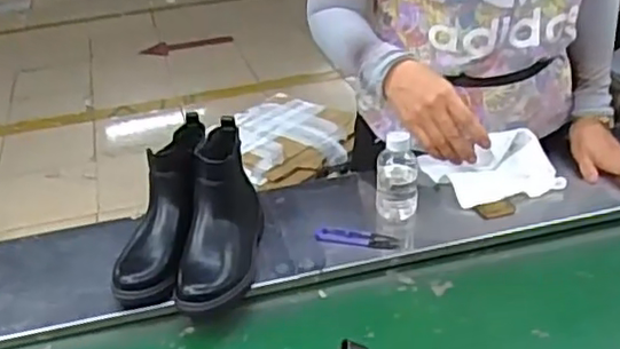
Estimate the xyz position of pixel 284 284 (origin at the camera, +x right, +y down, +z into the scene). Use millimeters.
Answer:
(-35, 151, 950)

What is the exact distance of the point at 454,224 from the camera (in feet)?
3.531

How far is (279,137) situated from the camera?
148.2cm

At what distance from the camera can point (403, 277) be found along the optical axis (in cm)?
97.5

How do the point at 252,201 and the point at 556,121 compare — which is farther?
the point at 556,121

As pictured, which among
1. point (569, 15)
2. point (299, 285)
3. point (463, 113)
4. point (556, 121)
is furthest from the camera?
point (556, 121)

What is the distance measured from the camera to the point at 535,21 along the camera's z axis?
1032 millimetres

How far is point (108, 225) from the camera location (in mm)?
1081

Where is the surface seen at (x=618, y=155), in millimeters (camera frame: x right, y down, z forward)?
(484, -30, 1126)

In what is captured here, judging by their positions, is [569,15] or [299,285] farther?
[569,15]

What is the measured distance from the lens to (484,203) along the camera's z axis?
1.071m

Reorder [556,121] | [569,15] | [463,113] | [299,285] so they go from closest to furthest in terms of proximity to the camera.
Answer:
1. [463,113]
2. [299,285]
3. [569,15]
4. [556,121]

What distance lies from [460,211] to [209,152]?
15.58 inches

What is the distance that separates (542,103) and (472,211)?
8.24 inches

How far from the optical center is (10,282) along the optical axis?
964mm

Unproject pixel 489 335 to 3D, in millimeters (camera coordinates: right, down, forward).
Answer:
(225, 203, 881)

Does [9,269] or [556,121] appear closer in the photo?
[9,269]

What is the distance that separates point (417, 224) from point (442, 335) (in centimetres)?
27.1

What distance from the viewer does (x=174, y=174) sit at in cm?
94.0

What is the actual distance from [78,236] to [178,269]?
24.8cm

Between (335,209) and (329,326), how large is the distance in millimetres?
269

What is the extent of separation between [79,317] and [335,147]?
2.378 feet

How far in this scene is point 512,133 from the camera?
3.661 feet
